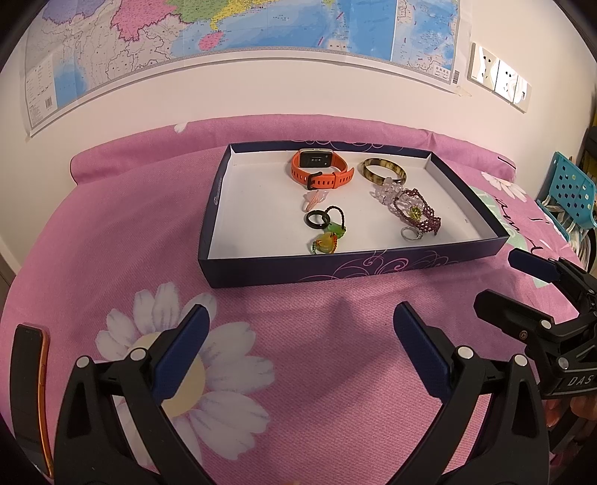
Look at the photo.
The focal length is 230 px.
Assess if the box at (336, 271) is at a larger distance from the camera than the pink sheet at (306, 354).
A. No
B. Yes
B. Yes
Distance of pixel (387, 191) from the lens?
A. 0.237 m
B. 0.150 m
A. 0.237 m
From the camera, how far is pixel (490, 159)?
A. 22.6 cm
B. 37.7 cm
B. 37.7 cm
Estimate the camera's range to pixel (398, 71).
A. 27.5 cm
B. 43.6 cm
A. 27.5 cm
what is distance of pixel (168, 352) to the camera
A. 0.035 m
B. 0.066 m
B. 0.066 m
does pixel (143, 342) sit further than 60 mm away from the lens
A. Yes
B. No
A. Yes
